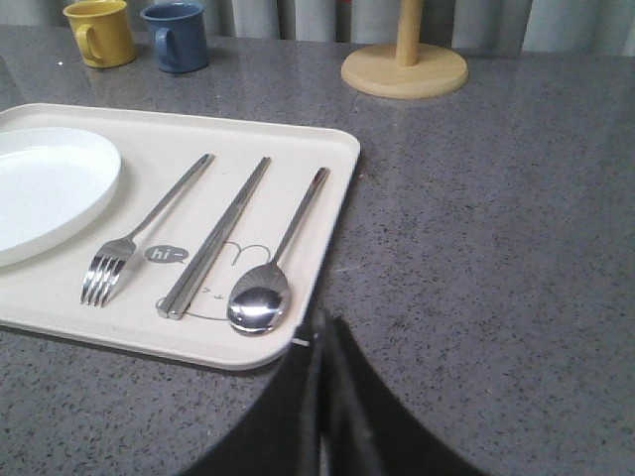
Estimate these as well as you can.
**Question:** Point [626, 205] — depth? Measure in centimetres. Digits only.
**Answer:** 38

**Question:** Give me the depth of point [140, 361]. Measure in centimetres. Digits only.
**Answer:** 28

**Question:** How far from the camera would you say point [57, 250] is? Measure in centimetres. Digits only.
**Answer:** 35

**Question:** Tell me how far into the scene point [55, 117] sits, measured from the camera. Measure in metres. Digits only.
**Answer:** 0.51

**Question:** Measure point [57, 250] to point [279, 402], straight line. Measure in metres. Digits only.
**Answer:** 0.32

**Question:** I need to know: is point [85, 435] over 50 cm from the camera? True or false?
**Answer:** false

